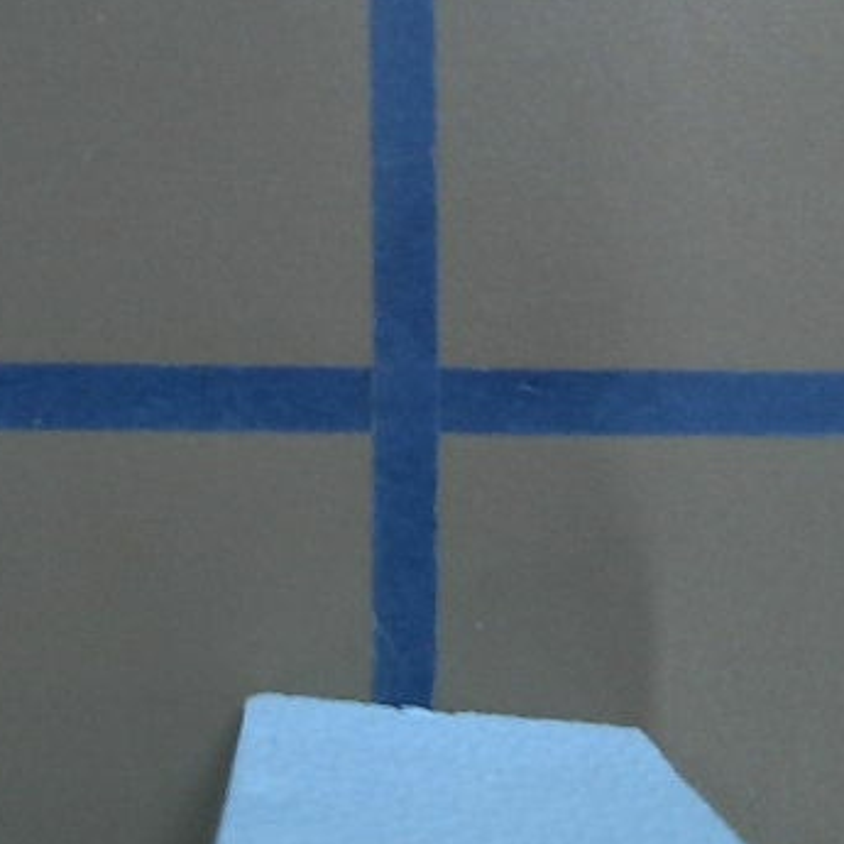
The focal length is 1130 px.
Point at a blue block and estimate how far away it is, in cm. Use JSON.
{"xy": [380, 823], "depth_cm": 12.4}
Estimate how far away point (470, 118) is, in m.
0.173
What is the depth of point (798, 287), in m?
0.174
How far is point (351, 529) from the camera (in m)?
0.172
